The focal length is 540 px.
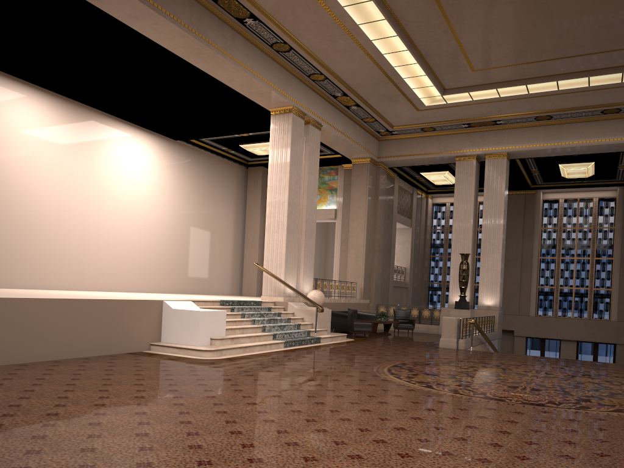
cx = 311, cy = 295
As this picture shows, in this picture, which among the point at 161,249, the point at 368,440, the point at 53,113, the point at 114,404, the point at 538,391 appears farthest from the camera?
the point at 161,249

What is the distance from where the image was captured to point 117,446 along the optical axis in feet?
13.5

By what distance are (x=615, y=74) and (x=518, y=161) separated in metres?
5.94

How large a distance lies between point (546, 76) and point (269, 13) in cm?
784

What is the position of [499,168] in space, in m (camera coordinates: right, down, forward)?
(6.45, -4.36, 18.41)

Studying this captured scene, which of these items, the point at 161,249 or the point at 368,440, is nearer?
the point at 368,440

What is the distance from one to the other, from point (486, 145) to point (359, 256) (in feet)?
19.1

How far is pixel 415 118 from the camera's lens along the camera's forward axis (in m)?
18.1

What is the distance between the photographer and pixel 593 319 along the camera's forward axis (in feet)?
76.9

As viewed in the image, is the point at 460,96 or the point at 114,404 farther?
the point at 460,96

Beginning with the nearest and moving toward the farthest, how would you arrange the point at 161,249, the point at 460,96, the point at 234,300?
the point at 234,300
the point at 460,96
the point at 161,249

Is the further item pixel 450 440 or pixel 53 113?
pixel 53 113

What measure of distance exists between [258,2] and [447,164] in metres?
11.5

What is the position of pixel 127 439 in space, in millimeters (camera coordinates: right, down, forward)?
(-1490, 1160, 4341)

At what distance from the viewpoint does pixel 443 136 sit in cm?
1916

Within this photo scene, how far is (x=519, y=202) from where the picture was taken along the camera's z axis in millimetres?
24402

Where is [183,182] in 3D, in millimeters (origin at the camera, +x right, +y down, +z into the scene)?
(-4627, -4061, 19275)

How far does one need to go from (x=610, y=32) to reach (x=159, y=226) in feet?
45.7

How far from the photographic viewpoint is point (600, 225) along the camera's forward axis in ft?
76.9

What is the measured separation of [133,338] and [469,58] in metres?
10.7

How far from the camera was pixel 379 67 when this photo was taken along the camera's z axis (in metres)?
14.2

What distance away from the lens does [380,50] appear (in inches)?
522

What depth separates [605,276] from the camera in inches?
918
